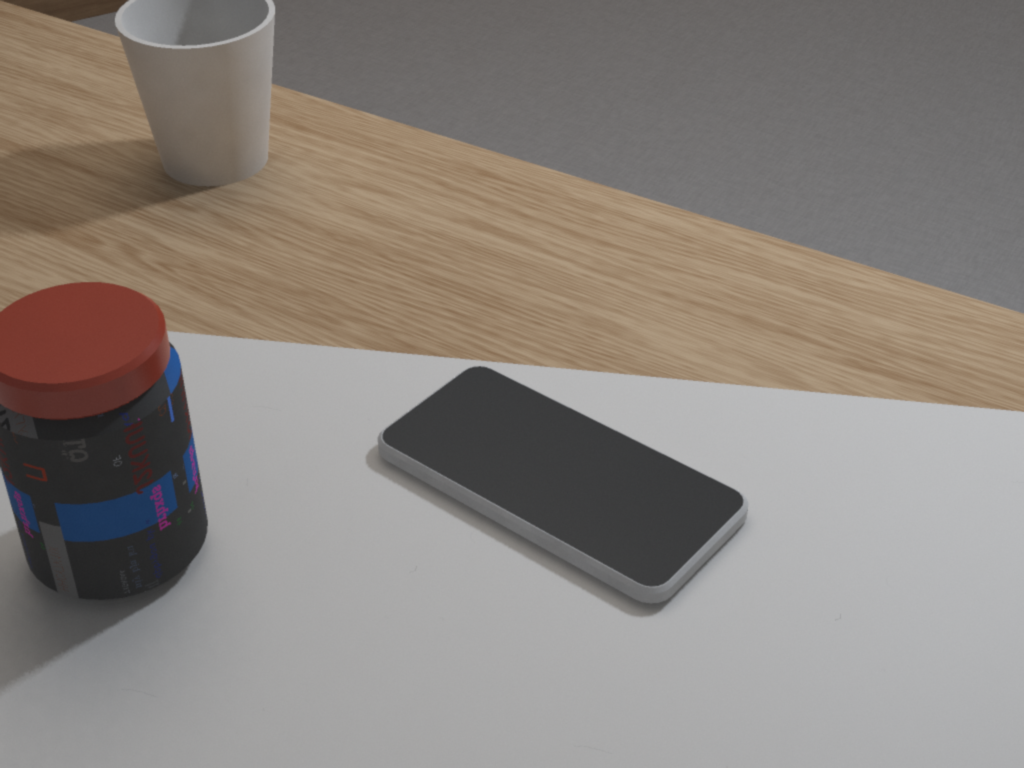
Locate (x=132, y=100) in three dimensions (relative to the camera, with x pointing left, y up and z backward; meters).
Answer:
(0.214, 0.160, -0.849)

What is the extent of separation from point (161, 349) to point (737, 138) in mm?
2046

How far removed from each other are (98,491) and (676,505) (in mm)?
212

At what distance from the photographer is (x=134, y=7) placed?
75.7 cm

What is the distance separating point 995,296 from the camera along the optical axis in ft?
6.89

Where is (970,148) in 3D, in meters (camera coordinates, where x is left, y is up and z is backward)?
(-0.739, 0.380, -2.427)

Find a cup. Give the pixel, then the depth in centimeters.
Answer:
(203, 83), 73.0 centimeters

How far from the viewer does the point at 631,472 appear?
23.12 inches

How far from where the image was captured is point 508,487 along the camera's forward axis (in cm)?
58.0

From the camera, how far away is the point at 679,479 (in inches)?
22.99

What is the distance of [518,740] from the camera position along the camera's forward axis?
1.625ft

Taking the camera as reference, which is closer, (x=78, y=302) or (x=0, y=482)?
(x=78, y=302)

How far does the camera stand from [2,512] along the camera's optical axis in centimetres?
58.2

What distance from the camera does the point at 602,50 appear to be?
2.71m

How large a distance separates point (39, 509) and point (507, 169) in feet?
1.16

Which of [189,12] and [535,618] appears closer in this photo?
[535,618]

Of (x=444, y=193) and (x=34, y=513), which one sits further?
(x=444, y=193)

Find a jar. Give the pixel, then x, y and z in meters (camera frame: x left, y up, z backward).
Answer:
(97, 441), at (0.136, -0.019, -0.494)

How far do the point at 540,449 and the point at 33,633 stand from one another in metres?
0.20
